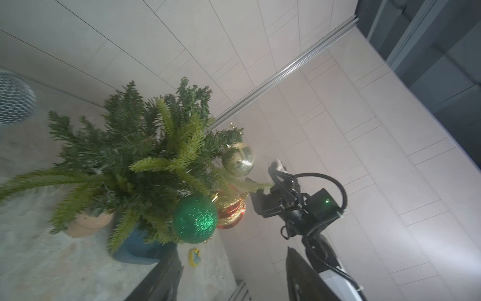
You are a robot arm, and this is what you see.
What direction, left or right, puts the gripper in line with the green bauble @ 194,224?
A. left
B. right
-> A. left
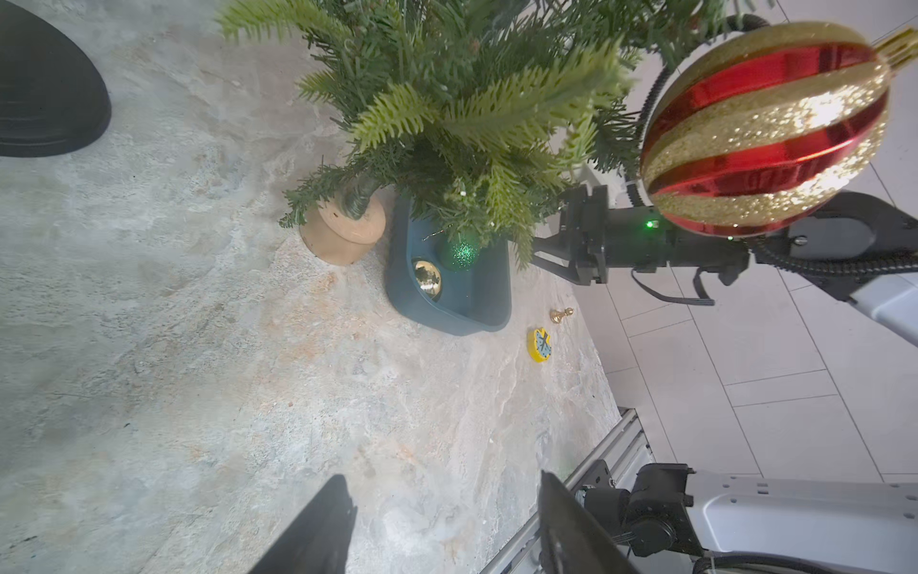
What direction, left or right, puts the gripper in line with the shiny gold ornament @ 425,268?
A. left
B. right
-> A. left
